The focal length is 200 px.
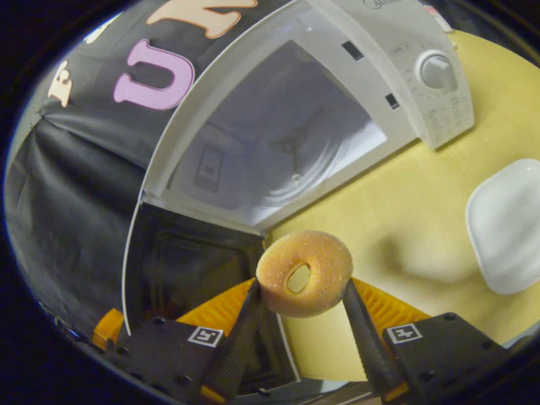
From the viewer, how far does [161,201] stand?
12.06 inches

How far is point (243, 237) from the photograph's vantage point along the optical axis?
39.1 centimetres

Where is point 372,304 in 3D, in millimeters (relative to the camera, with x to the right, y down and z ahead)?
(56, 68, 87)

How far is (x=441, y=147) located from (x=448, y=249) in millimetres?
154

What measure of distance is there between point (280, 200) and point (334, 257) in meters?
0.229

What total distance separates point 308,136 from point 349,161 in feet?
0.385

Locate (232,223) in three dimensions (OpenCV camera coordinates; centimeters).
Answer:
(-7.6, 4.7, 38.4)

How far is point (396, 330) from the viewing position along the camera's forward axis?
0.055m

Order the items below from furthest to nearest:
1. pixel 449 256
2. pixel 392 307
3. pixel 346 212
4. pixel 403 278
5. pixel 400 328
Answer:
pixel 346 212, pixel 403 278, pixel 449 256, pixel 392 307, pixel 400 328

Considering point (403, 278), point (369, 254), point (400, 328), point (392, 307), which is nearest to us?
point (400, 328)

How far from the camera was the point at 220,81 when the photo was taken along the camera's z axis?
0.136 metres

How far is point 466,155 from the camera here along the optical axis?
0.146 m

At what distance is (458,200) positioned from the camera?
14.7cm

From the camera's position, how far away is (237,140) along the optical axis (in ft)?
1.339

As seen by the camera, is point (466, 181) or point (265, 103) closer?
point (466, 181)

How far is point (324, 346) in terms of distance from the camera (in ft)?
0.680

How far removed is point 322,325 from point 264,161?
359 millimetres

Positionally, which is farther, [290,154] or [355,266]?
[290,154]

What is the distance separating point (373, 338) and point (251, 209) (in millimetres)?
356

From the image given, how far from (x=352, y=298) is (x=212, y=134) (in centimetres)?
40.4

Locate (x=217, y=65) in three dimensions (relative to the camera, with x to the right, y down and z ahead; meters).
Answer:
(-0.050, -0.127, 0.123)

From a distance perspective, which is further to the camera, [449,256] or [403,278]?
[403,278]

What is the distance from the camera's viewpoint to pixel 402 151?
0.755ft
